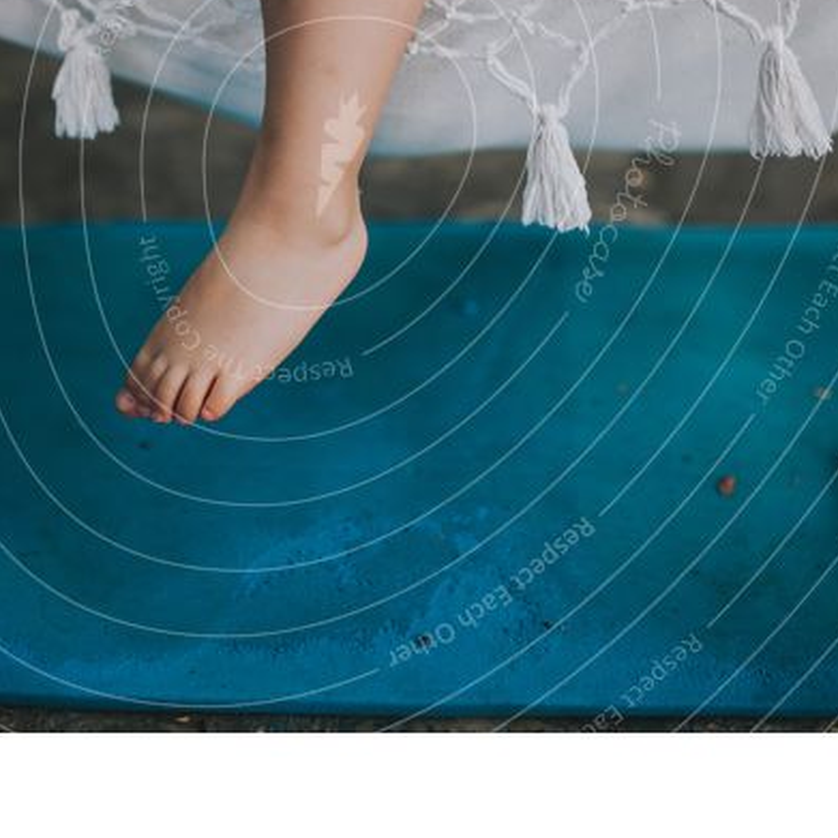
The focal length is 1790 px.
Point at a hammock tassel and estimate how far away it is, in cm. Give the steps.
Pixel: (785, 108)
Edge pixels: (774, 28), (796, 157)
Size in pixels = √((796 − 774)² + (157 − 28)²) = 131 px
Physical size ≈ 6.8 cm
Depth = focal length × physical size / size in pixels = 1790 × 6.8 / 131 = 92.9 cm
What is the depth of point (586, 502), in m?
1.005
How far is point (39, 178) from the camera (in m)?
1.287
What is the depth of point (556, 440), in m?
1.042
